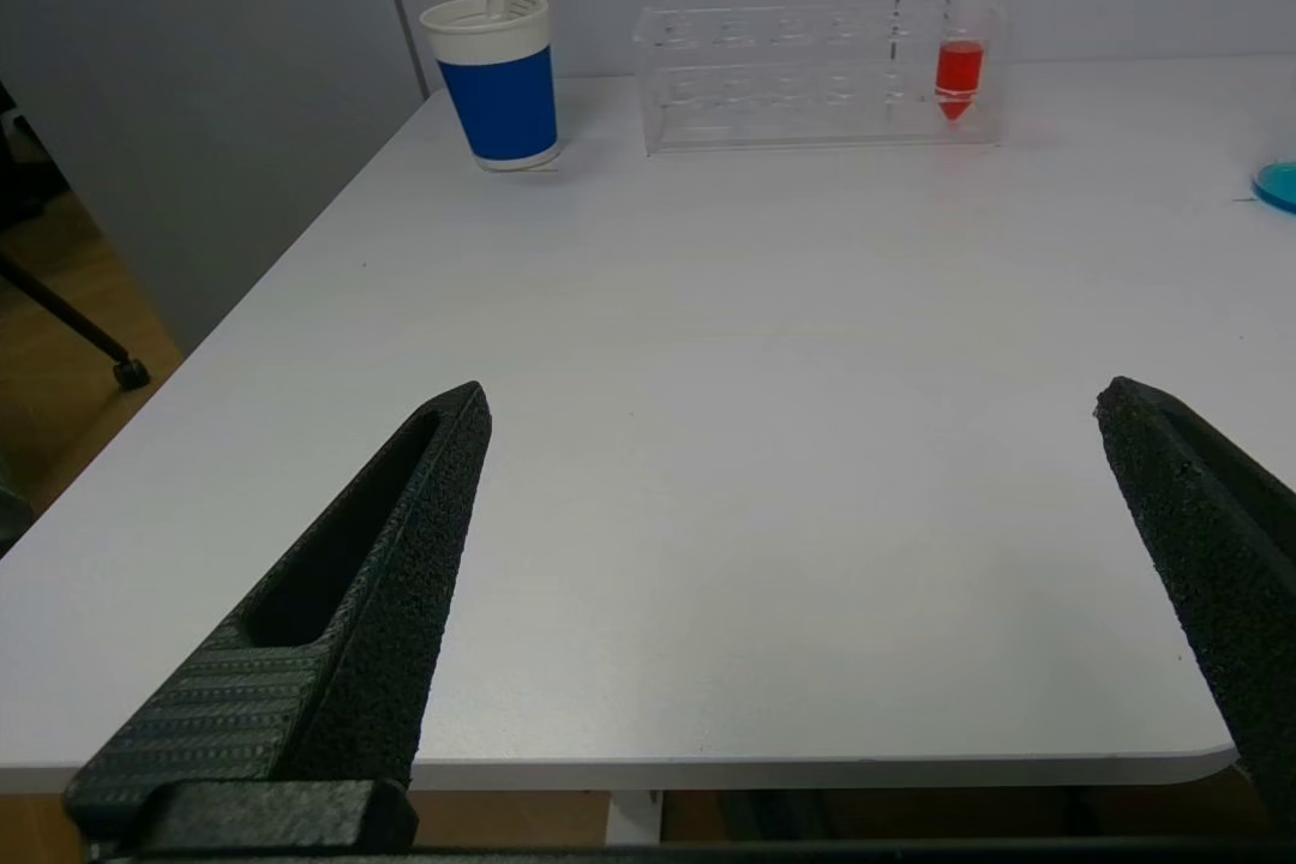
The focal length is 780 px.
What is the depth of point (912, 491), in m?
0.281
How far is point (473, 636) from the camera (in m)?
0.245
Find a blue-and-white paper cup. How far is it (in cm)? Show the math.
Position in the image: (491, 43)
Edges: (448, 87), (552, 80)
Span in the image = sqrt((552 - 448)**2 + (87 - 80)**2) = 104 px
Actual span ~ 6.5 cm
Distance from the camera = focal length * actual span / span in the image = 780 * 6.5 / 104 = 48.8 cm
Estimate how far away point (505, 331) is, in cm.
37.0
